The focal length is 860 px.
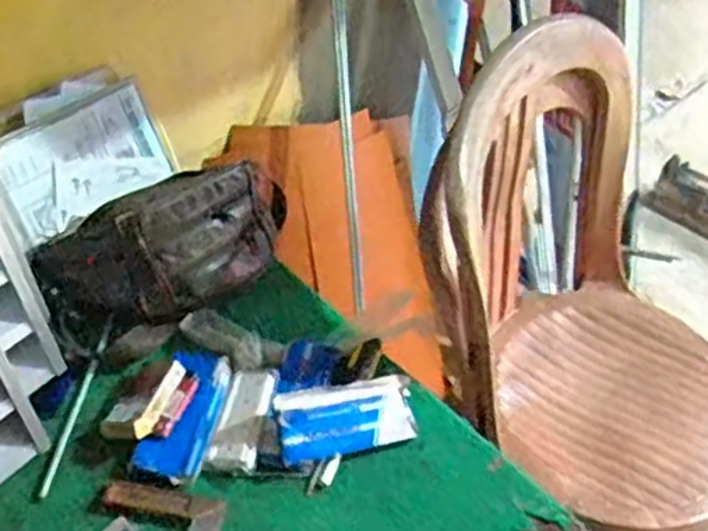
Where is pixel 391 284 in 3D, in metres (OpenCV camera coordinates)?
(0.066, 0.033, 1.500)

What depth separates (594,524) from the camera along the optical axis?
3.403 ft

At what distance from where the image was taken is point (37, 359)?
2.784ft

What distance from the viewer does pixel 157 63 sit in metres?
1.059

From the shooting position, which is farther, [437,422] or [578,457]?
[578,457]

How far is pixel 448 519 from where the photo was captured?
2.711 ft

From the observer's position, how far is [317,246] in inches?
53.06

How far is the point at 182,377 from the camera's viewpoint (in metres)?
0.865

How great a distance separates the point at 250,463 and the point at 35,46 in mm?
502

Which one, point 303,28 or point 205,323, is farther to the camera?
point 303,28

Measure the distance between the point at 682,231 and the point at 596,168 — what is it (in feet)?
3.322

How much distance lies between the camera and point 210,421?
855 millimetres

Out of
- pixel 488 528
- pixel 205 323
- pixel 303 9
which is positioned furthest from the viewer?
pixel 303 9

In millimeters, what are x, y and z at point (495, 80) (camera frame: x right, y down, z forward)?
(148, -194, 904)

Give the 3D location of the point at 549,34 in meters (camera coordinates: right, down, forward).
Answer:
(0.222, -0.263, 0.981)

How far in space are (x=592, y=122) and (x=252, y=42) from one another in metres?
0.468

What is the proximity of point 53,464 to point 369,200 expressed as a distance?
2.531 ft

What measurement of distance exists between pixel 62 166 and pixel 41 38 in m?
0.142

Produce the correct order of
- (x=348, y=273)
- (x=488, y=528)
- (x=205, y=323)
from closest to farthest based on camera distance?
(x=488, y=528)
(x=205, y=323)
(x=348, y=273)

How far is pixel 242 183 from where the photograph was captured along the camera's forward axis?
0.961m

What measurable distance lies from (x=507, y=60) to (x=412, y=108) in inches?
22.31

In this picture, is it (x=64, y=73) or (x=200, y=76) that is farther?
(x=200, y=76)

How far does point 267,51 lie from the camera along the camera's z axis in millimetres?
1214
